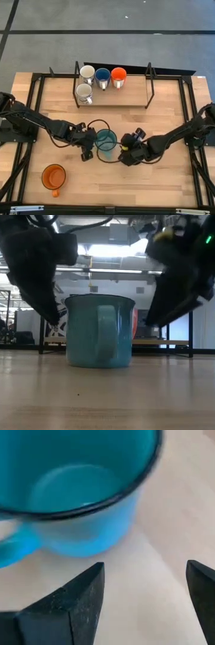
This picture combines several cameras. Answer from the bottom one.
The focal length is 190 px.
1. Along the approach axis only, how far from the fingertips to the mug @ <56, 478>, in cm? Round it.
Estimated 10 centimeters.
